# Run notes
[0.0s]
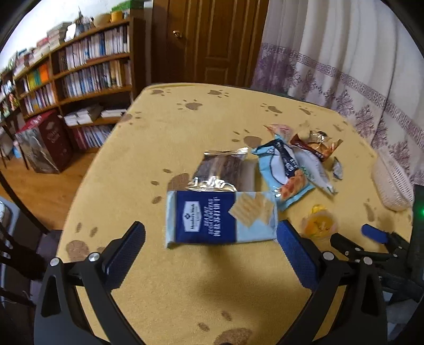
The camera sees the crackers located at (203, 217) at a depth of 156 mm.
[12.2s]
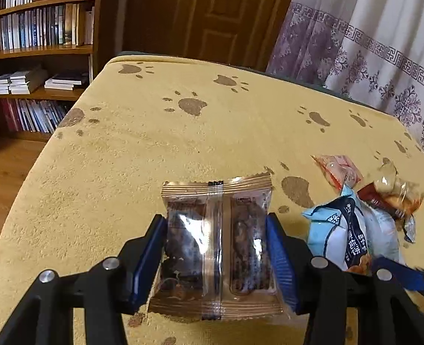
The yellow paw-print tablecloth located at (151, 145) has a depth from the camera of 233 mm.
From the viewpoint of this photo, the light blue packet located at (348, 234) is 161 mm away.
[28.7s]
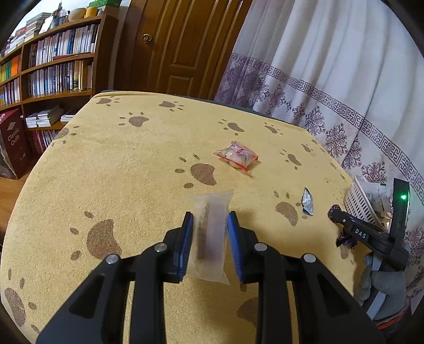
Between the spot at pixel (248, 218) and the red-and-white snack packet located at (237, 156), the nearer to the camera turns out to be the spot at pixel (248, 218).
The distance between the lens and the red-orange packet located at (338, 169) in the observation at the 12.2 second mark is 241 mm.
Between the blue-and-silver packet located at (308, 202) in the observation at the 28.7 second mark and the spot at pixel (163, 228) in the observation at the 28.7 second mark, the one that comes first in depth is the spot at pixel (163, 228) in the observation at the 28.7 second mark.
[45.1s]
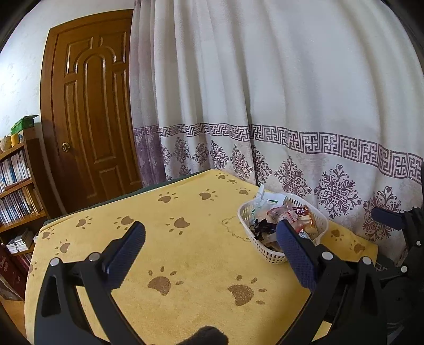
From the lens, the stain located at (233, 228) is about 376 mm away.
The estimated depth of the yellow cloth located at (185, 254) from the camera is 308 mm.
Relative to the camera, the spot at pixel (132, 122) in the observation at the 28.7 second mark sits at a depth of 276 mm.
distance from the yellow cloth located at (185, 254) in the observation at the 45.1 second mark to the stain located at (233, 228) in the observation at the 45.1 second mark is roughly 133 mm
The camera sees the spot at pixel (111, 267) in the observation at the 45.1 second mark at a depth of 63 mm.
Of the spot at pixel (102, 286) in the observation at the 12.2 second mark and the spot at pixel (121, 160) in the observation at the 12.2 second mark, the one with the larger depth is the spot at pixel (121, 160) in the observation at the 12.2 second mark.
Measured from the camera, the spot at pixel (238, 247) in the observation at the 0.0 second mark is 162 mm away.
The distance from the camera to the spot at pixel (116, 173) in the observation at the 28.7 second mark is 186 mm.
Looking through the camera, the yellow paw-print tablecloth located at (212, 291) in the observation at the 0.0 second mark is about 127 mm away.
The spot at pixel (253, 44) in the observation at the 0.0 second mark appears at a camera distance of 911 mm.
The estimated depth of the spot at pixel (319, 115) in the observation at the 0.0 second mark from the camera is 449 mm.
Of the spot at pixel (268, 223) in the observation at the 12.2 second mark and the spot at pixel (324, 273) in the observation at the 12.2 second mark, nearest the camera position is the spot at pixel (324, 273) in the observation at the 12.2 second mark.
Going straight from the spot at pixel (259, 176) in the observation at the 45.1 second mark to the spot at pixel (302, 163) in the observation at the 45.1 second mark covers 203 mm.
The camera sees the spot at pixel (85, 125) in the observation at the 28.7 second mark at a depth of 232 mm.
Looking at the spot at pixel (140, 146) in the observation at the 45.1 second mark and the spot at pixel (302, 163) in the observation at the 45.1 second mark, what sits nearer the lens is the spot at pixel (302, 163) in the observation at the 45.1 second mark.
